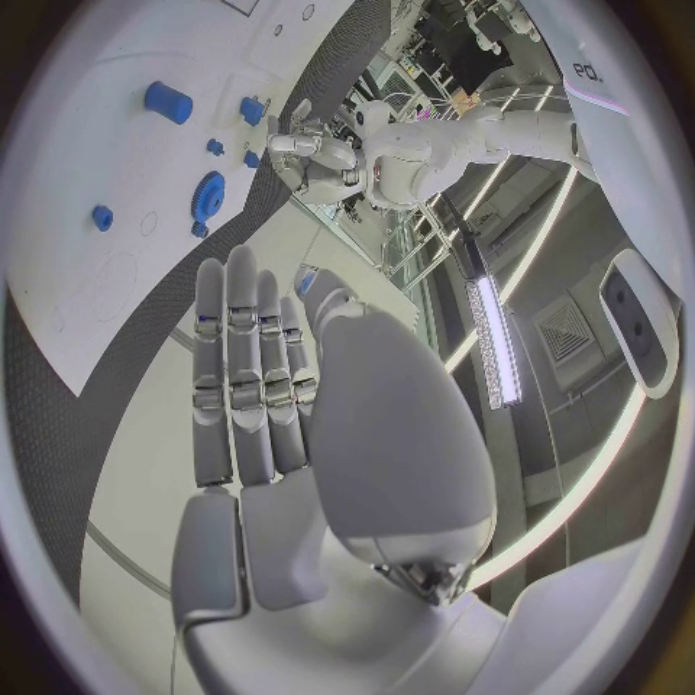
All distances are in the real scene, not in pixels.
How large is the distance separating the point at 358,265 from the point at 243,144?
3.873ft

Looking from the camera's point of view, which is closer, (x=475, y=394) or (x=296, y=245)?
(x=296, y=245)

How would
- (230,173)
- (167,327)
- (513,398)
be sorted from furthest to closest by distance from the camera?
(513,398), (167,327), (230,173)

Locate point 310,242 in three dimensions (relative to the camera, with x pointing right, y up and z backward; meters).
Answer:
(-0.217, 0.591, -1.297)

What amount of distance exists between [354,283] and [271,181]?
0.968 metres

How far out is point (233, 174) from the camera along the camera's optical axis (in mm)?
243

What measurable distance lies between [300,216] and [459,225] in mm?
1032

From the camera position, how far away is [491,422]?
6.025 feet

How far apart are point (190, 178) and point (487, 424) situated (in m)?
2.733

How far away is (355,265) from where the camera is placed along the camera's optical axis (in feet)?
4.390

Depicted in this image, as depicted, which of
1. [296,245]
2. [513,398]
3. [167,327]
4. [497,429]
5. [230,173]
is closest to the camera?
[230,173]

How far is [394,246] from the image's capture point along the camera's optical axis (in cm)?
347.9

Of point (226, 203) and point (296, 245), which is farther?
point (296, 245)

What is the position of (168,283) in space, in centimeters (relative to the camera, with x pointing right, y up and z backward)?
(-27.2, 8.1, -23.1)

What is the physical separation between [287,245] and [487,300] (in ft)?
3.953

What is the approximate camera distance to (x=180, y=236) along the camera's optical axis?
0.199 meters

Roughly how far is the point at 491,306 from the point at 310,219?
1.187 meters

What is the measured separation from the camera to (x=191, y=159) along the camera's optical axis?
0.139 metres

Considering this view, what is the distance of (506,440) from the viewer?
5.333ft

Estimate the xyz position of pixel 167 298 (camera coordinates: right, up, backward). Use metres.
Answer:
(-0.289, 0.064, -0.245)

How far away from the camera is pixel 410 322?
1502 millimetres

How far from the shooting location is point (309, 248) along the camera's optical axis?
4.260 ft
